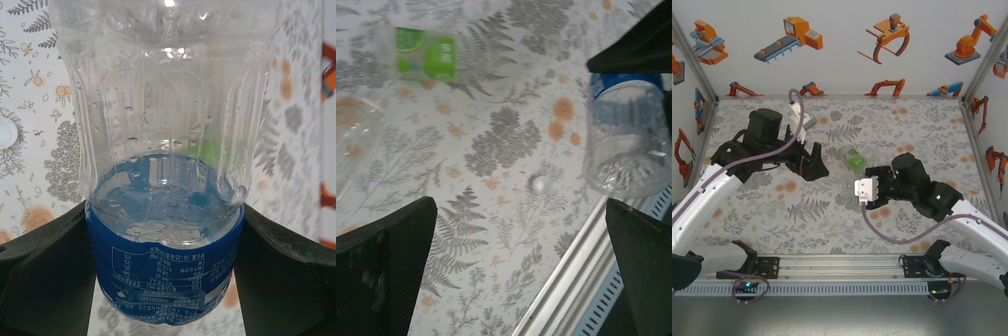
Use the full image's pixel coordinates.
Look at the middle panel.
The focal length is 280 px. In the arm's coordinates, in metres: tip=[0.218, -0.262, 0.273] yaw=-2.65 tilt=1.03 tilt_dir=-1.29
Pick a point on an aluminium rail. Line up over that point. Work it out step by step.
Aluminium rail: at (577, 279)
Where the gripper would land: (463, 202)
Error right in the image ≈ 0.188 m
Error up in the image ≈ -0.126 m
Image right, in the arm's axes = (cos(yaw), sin(yaw)) = (cos(-2.65), sin(-2.65)) = (-0.882, -0.472)
Image up, in the arm's axes = (-sin(yaw), cos(yaw)) = (0.472, -0.882)
Move = error right × image right + error up × image up = 0.188 × (-0.882, -0.472) + (-0.126) × (0.472, -0.882) = (-0.225, 0.022) m
Target = tip + move = (0.218, -0.262) + (-0.225, 0.022) = (-0.007, -0.240) m
Length of the move = √((-0.225)² + 0.022²) = 0.226 m
Already lined up (within 0.02 m)? 0.226 ≥ 0.02, so no
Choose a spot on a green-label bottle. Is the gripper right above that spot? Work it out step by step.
Green-label bottle: at (428, 54)
Where the gripper would land: (463, 202)
Error right in the image ≈ -0.056 m
Error up in the image ≈ 0.186 m
Image right, in the arm's axes = (cos(yaw), sin(yaw)) = (cos(-2.65), sin(-2.65)) = (-0.882, -0.472)
Image up, in the arm's axes = (-sin(yaw), cos(yaw)) = (0.472, -0.882)
Move = error right × image right + error up × image up = -0.056 × (-0.882, -0.472) + 0.186 × (0.472, -0.882) = (0.137, -0.138) m
Target = tip + move = (0.218, -0.262) + (0.137, -0.138) = (0.355, -0.400) m
Length of the move = √(0.137² + (-0.138)²) = 0.194 m
Lined up (within 0.02 m)? 0.194 ≥ 0.02, so no
